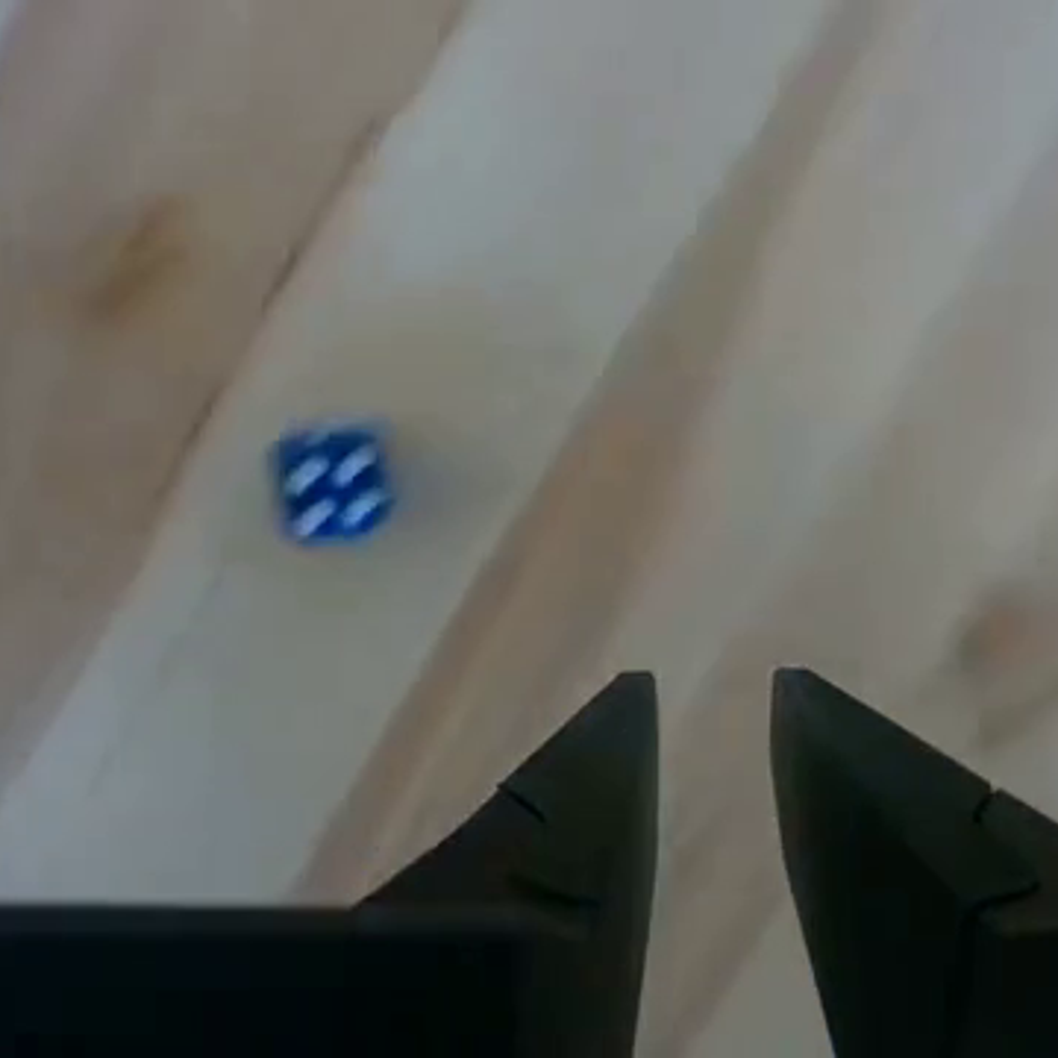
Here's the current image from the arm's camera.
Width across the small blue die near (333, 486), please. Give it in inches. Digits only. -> 0.6
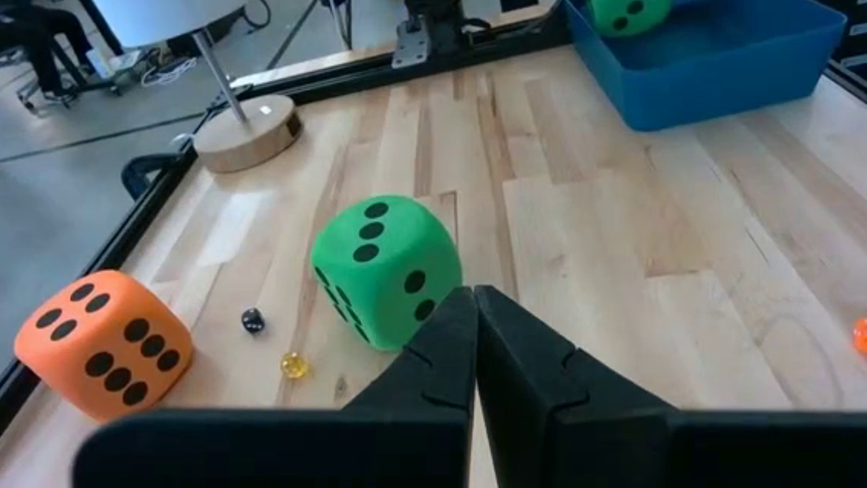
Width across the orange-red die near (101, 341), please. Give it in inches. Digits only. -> 4.1
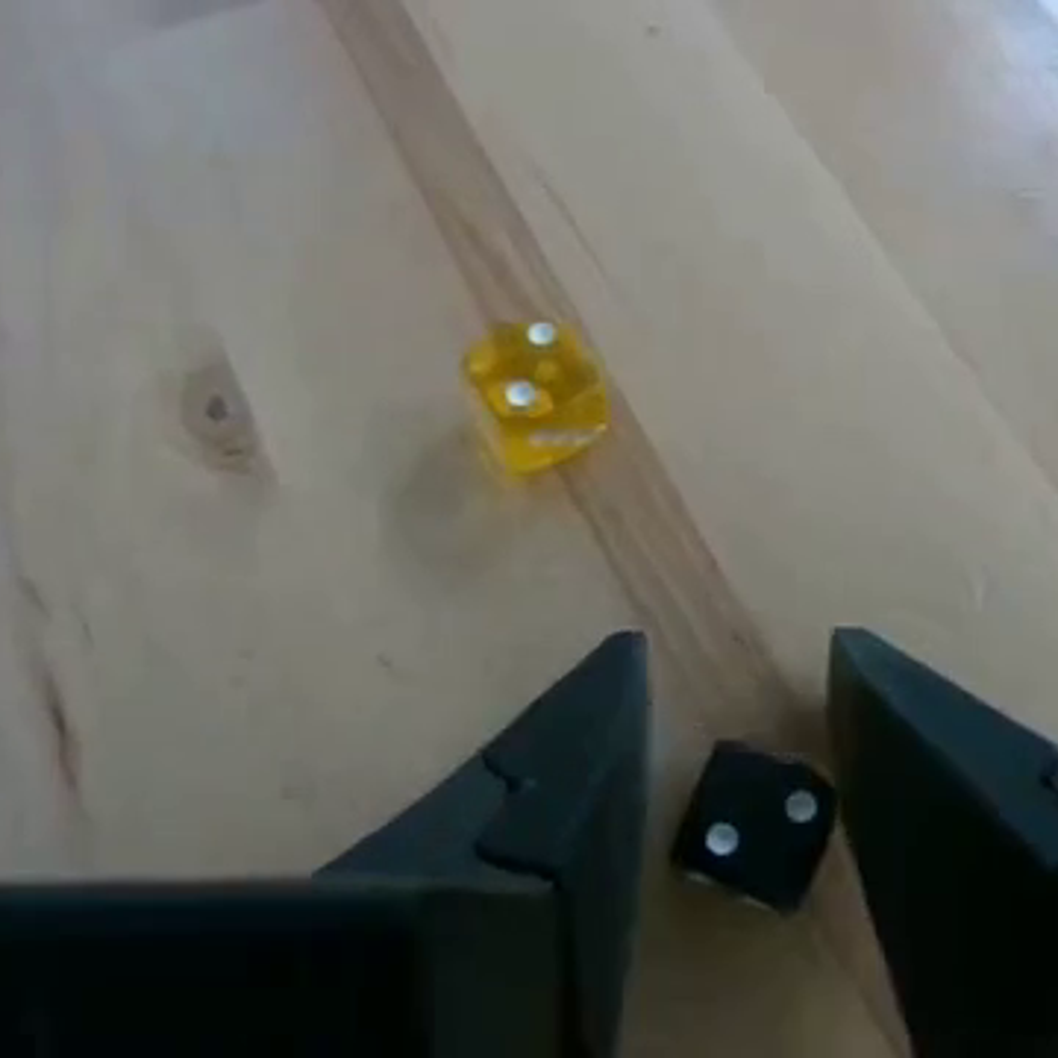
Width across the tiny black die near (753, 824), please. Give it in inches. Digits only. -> 0.6
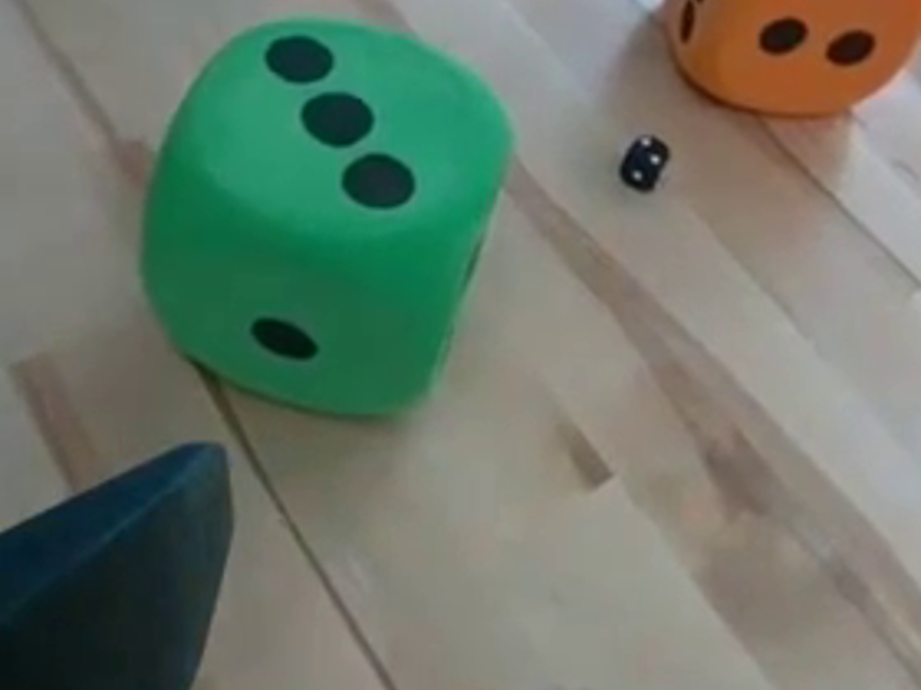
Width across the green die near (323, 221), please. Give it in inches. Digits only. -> 3.1
